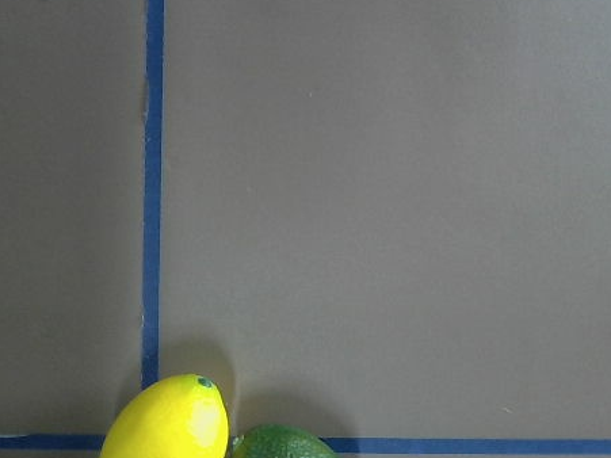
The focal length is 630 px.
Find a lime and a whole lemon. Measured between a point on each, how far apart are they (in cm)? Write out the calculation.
Lime: pixel (272, 450), depth ~ 34.2 cm
Whole lemon: pixel (170, 431), depth ~ 32.4 cm
Gap in the image plane ~ 5.5 cm
Depth gap = 34.2 - 32.4 = 1.8 cm
Total distance = sqrt(gap in the image plane**2 + depth gap**2) = sqrt(5.5**2 + 1.8**2) = 5.8 cm
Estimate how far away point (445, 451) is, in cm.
38.2
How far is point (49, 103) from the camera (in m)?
0.357
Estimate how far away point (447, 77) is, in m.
0.365
